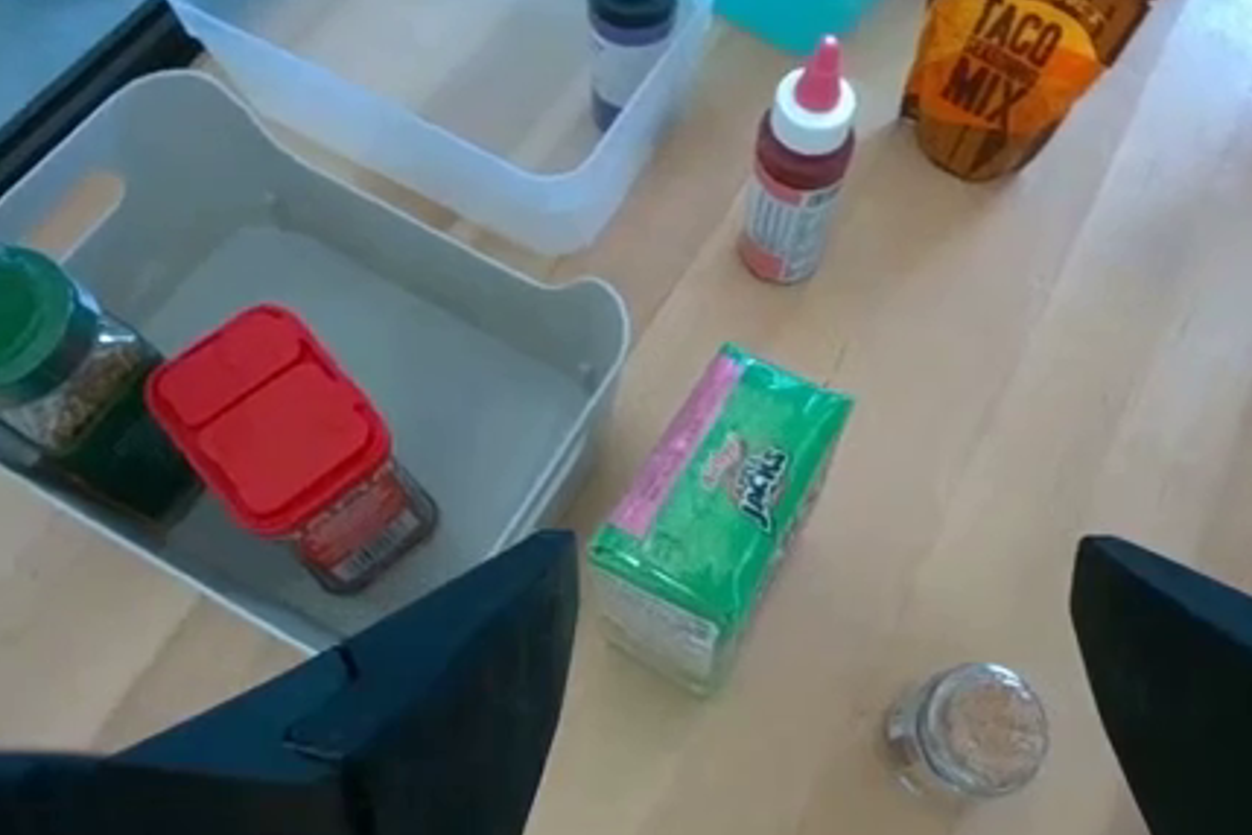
If the image is rotated 180 degrees, which side of the red-capped bottle at [806, 127] does the red-lidded jar end up on: left or right? right
Suppose the red-capped bottle at [806, 127] is pushed on its right side, camera view. Does it slide toward the red-lidded jar? yes
Treated as a south-up map, would the red-lidded jar lie to the north of the red-capped bottle at [806, 127]? yes
